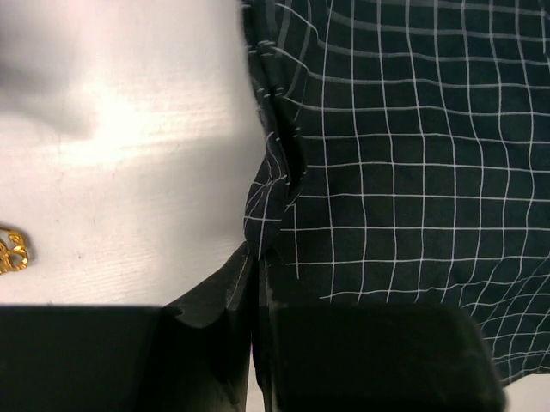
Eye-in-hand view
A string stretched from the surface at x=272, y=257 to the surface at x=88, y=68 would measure 0.148 meters.
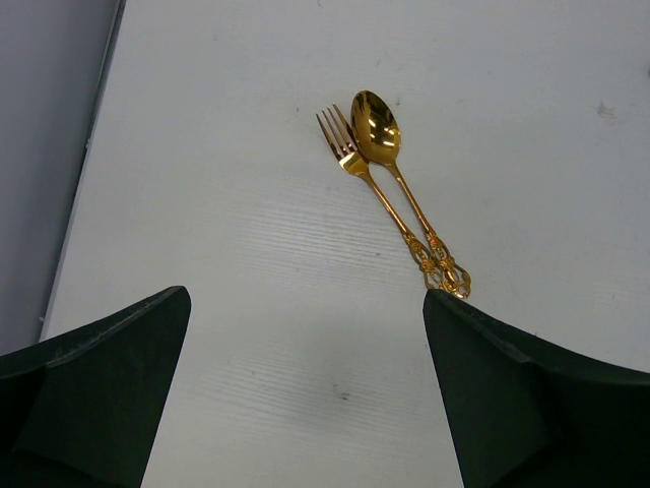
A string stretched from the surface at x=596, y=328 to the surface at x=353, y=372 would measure 0.218 meters.
